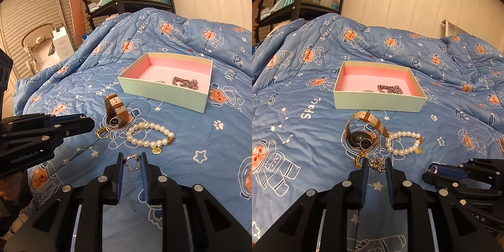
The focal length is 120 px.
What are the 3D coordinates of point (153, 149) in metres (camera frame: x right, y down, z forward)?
(0.040, 0.034, 0.166)

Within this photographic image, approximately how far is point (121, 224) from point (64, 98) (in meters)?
0.374

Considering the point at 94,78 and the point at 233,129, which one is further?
the point at 94,78

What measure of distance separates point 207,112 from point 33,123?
0.279 m

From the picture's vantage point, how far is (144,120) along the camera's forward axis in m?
0.215

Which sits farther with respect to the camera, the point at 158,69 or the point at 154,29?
the point at 154,29

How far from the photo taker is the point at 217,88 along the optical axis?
0.714ft

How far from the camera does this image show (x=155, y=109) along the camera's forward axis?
8.98 inches

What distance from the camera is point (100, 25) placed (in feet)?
1.664

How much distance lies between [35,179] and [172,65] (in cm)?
43.3

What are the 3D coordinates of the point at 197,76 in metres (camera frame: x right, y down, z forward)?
(0.187, -0.132, 0.254)

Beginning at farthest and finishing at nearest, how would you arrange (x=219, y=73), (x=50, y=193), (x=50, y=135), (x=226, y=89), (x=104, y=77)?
(x=104, y=77) → (x=219, y=73) → (x=226, y=89) → (x=50, y=193) → (x=50, y=135)

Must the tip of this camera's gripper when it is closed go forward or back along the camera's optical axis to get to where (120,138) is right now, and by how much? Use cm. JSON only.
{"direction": "forward", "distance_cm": 6.4}

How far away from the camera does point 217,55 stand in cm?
29.3

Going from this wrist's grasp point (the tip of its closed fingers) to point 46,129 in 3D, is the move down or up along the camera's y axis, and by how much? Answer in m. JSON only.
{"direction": "up", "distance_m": 0.032}

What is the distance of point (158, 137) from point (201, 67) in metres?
0.235

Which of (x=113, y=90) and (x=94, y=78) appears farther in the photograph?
(x=94, y=78)

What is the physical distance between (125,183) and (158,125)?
104mm

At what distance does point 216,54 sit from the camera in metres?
0.297

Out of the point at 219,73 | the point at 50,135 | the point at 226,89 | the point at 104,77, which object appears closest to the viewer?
the point at 50,135

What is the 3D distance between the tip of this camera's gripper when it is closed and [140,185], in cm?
3.8

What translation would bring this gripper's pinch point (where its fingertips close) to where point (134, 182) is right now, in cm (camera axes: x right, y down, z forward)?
(0.3, 3.4, 0.8)

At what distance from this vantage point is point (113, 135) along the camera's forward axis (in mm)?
201

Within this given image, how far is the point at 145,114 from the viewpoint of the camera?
22.5 centimetres

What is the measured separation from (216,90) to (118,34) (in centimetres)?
45.4

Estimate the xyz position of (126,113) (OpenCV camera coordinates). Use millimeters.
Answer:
(0, -20, 187)

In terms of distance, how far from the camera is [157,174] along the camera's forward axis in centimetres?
8.8
